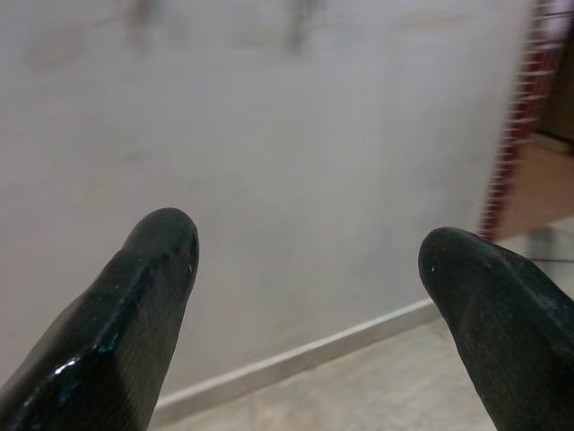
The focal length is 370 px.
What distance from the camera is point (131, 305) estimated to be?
0.062m

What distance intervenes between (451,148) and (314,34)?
1.372 ft

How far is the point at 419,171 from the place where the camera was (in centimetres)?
81.4

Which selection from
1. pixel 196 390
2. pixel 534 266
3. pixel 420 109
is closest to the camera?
pixel 534 266

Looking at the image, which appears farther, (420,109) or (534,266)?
(420,109)

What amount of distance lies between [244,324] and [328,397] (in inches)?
11.82

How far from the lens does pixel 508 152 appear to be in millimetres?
837

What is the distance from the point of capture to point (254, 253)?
0.777m

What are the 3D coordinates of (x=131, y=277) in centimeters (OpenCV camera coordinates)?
(-3.0, 1.1, 6.8)

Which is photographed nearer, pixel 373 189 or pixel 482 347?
pixel 482 347

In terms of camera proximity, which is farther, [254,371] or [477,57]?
[254,371]

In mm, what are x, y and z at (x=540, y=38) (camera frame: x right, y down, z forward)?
(536, -387, 773)

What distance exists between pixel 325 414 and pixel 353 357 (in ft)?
0.584

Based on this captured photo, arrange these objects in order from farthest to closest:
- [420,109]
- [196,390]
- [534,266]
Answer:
[196,390] > [420,109] > [534,266]

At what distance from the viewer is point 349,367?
986mm

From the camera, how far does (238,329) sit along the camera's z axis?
33.47 inches

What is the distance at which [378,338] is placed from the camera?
1.031 meters

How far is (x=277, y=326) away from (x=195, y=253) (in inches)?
32.48

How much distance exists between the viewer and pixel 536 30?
2.524 feet

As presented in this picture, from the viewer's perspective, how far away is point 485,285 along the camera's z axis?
7.5 centimetres

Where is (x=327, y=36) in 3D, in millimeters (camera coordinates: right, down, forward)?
(64, -307, 610)

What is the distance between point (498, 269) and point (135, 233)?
0.081 m

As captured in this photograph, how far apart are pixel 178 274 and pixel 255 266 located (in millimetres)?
714
